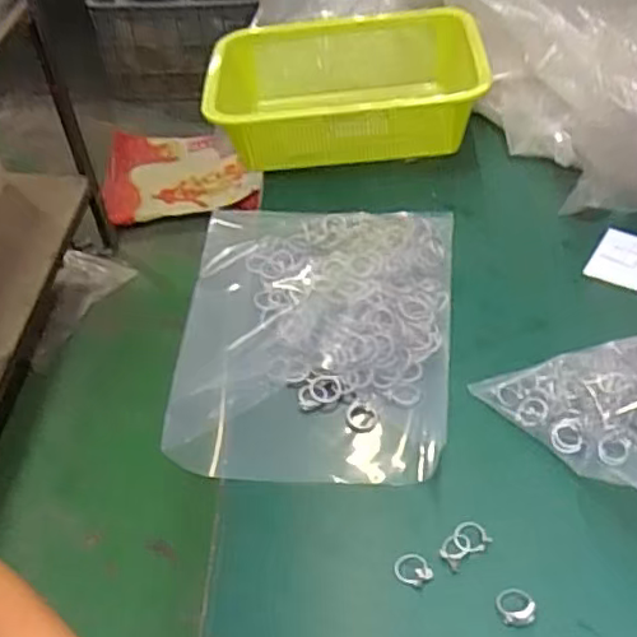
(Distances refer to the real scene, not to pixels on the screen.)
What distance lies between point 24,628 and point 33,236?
138.6 centimetres

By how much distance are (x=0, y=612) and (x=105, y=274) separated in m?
1.58

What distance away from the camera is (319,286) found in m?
0.59

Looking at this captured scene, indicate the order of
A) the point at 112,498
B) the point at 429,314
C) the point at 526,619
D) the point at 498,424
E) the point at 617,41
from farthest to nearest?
1. the point at 112,498
2. the point at 617,41
3. the point at 429,314
4. the point at 498,424
5. the point at 526,619

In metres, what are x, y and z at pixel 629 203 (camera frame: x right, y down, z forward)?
(0.285, -0.101, 0.678)

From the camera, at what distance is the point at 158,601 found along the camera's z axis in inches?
47.80

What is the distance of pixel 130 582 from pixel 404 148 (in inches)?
35.75

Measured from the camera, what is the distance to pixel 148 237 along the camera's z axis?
1.89m

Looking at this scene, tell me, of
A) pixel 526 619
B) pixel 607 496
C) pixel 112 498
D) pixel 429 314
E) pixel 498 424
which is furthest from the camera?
pixel 112 498

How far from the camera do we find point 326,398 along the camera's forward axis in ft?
1.75

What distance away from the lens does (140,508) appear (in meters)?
1.30

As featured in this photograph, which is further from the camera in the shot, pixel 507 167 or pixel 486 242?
pixel 507 167

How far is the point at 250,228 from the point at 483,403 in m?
0.28

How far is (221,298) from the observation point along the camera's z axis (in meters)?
0.61

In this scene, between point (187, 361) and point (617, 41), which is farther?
point (617, 41)

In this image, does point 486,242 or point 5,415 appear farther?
point 5,415

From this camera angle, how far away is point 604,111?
62.1cm

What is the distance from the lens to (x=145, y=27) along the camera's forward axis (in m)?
2.49

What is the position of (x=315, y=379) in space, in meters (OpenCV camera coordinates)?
(-0.002, 0.047, 0.541)

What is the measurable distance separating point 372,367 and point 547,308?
0.567ft

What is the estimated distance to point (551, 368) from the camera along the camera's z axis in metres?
0.52

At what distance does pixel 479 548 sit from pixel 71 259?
1.71 metres

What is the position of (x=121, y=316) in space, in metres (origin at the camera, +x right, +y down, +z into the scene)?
(-0.470, 0.004, 1.751)
